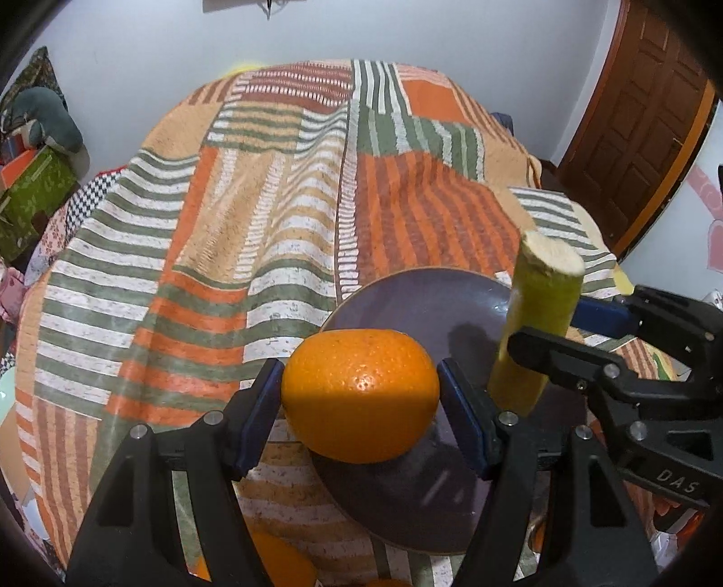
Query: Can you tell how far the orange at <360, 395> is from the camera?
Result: Roughly 8.5cm
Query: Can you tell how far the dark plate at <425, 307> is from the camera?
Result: Roughly 19.1cm
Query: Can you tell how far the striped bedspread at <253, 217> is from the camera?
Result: Roughly 24.1cm
